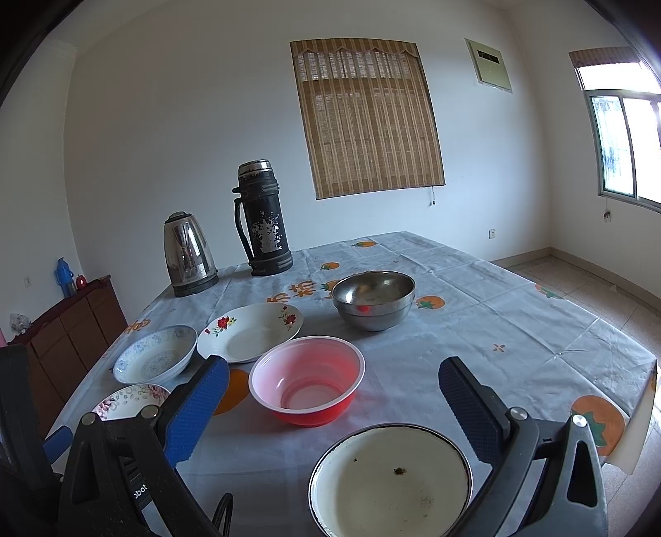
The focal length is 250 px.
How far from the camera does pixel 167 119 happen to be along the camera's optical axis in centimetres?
145.0

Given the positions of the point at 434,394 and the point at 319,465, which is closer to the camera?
the point at 319,465

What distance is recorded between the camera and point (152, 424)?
5.5 cm

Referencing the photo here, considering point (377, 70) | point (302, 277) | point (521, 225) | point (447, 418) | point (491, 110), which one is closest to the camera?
point (447, 418)

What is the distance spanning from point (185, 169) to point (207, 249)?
1473 mm

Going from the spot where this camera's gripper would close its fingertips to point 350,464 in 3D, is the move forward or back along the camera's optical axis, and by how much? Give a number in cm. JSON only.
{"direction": "forward", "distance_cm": 4.0}

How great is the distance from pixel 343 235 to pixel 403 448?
1977 mm

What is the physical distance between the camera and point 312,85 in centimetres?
161.6

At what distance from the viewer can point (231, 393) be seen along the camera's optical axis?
285mm

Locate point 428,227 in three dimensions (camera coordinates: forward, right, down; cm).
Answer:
(216.1, 86.8, -51.9)

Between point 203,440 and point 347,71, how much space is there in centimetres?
244.8

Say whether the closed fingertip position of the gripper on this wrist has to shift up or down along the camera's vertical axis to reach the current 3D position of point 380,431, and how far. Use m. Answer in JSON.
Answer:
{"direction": "down", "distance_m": 0.074}

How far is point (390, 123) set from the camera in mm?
1815

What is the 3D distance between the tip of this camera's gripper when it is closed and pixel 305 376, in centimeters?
17.8

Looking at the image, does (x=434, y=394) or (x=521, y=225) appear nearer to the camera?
(x=434, y=394)

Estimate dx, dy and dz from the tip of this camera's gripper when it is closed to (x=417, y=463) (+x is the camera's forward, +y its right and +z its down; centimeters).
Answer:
(3.0, 6.6, 10.7)

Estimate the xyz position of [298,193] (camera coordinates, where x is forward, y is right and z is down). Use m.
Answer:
(1.894, -0.273, -0.710)

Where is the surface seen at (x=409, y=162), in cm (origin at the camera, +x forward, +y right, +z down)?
(194.9, 65.6, -105.8)

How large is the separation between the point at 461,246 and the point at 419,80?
5.549ft

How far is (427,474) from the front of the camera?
14.9 centimetres

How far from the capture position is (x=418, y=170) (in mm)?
1981

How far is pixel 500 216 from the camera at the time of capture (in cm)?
223.2

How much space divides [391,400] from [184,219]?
2.342ft

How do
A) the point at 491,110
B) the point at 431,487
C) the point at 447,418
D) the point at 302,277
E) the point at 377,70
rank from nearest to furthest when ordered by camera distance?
the point at 431,487 → the point at 447,418 → the point at 302,277 → the point at 377,70 → the point at 491,110

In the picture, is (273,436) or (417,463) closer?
(417,463)

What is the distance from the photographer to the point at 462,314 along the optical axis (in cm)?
37.3

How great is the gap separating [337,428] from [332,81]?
91.09 inches
